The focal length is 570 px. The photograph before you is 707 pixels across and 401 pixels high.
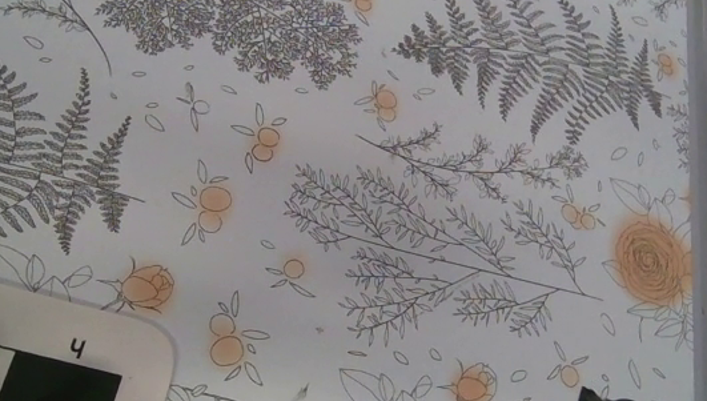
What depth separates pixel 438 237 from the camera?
258mm

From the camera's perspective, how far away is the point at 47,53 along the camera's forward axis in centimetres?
23.0

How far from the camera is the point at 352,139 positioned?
0.855 feet

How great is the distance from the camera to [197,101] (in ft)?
0.80

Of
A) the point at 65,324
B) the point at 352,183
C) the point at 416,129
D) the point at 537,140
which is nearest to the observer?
the point at 65,324

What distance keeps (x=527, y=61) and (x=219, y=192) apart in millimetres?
178

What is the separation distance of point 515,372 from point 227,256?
0.13m

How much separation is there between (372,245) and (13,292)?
0.14 meters

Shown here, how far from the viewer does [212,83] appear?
0.816 ft

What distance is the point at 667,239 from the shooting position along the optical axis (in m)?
0.30

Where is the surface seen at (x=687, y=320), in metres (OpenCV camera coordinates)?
(0.161, 0.058, 0.284)

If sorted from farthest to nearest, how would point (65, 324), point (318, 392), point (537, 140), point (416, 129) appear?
1. point (537, 140)
2. point (416, 129)
3. point (318, 392)
4. point (65, 324)

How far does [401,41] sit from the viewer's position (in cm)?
28.8

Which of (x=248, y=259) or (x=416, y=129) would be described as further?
(x=416, y=129)

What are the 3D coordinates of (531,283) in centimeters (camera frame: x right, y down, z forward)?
(8.1, 3.8, 26.5)

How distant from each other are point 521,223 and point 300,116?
11.4 cm

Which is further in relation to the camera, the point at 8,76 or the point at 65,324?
the point at 8,76

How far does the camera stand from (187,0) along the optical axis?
25.9 centimetres

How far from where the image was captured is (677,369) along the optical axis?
27.4cm

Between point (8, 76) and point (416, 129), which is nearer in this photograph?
point (8, 76)

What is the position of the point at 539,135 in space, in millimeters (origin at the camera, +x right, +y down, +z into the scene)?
(93, -32, 296)

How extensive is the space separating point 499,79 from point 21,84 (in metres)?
0.22

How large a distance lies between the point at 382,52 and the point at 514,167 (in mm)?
84
